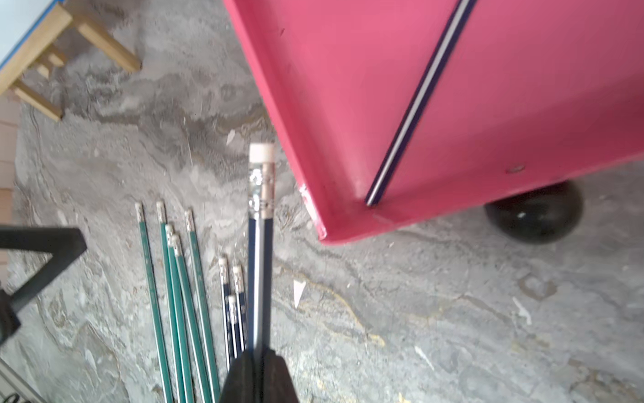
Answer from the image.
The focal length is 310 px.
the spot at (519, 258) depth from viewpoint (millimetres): 185
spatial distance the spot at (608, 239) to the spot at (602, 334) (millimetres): 41
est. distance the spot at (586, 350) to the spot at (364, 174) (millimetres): 127
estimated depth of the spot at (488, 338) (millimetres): 188
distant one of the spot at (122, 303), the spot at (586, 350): spot at (122, 303)
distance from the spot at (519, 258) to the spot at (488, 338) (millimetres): 43
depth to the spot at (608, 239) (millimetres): 174
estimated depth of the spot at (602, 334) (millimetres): 173
